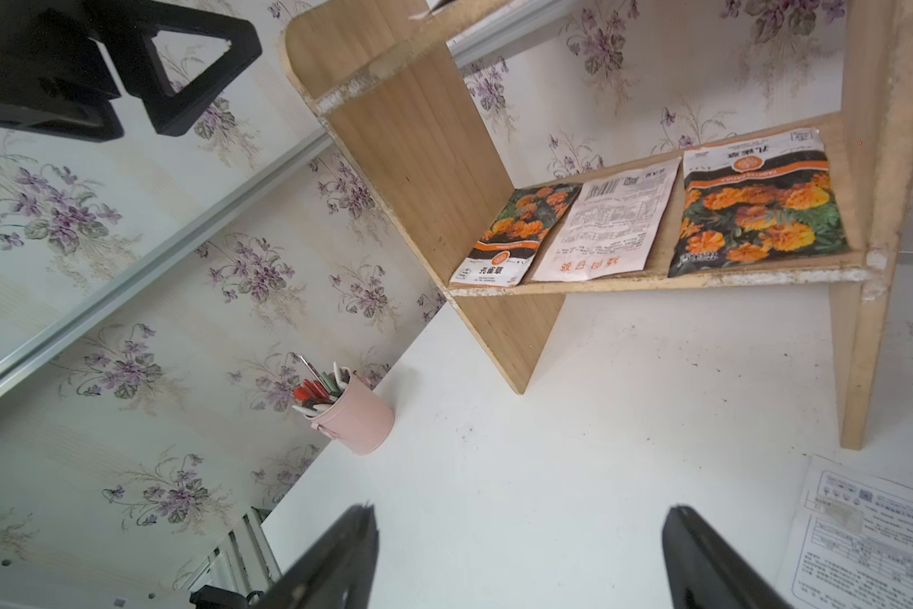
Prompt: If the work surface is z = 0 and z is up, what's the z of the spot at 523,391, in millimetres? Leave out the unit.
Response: 0

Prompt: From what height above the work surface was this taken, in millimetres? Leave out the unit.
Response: 424

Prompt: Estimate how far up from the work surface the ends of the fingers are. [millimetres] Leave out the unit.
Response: 333

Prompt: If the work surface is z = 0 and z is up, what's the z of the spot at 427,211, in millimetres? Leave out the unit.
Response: 290

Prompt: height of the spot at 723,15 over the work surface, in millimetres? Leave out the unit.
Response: 281

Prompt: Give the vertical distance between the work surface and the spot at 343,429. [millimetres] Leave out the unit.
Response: 70

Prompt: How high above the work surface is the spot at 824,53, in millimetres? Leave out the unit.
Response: 213

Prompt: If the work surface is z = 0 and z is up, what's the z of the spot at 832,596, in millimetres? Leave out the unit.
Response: 0

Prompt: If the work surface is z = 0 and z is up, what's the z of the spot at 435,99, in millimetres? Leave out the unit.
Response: 367

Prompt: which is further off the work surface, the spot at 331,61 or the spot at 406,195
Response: spot at 331,61

